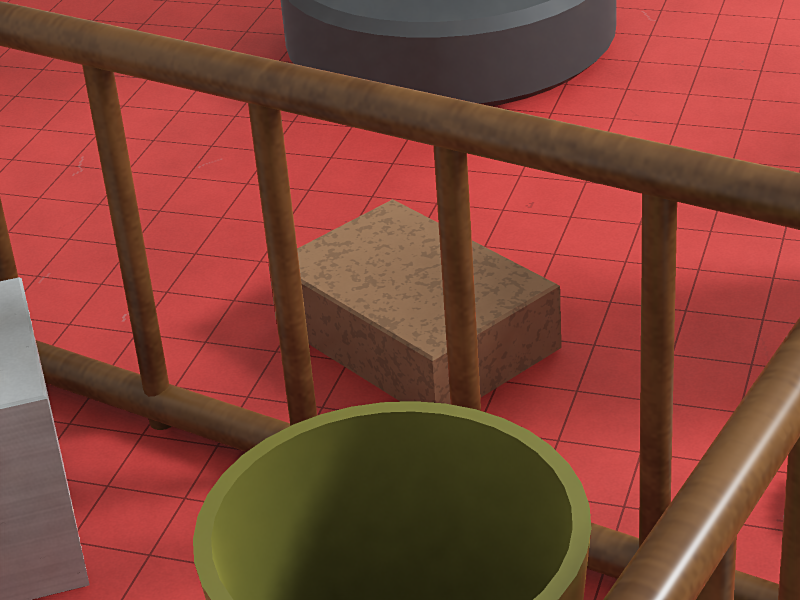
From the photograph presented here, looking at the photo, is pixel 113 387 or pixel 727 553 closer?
pixel 727 553

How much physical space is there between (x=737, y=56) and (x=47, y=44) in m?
0.309

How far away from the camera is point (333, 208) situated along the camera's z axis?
0.581m

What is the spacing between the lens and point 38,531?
423 millimetres

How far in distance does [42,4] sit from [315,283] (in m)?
0.289

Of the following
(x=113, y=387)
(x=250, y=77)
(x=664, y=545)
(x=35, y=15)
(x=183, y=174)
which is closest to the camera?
(x=664, y=545)

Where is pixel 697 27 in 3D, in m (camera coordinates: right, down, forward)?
(0.114, -0.104, 0.674)

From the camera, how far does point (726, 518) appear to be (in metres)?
0.265

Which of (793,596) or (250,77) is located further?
(250,77)

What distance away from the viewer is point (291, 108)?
396 millimetres

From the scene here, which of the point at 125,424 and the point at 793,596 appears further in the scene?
the point at 125,424

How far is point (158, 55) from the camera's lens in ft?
1.347

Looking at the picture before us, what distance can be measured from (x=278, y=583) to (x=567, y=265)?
24.5cm

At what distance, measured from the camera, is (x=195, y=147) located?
2.041 ft

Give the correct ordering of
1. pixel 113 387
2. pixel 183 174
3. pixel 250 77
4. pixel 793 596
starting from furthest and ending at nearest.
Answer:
pixel 183 174, pixel 113 387, pixel 250 77, pixel 793 596

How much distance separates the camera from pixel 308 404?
1.482 ft

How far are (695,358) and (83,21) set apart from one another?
0.639ft

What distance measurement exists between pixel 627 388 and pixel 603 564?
81 millimetres

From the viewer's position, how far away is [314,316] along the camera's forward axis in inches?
19.93

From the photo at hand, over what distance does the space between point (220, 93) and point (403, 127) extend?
50 mm

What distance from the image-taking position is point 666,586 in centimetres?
25.2

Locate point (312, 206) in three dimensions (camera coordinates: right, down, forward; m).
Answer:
(-0.029, -0.031, 0.583)

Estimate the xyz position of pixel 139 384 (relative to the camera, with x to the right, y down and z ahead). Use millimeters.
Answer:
(-72, 23, 485)
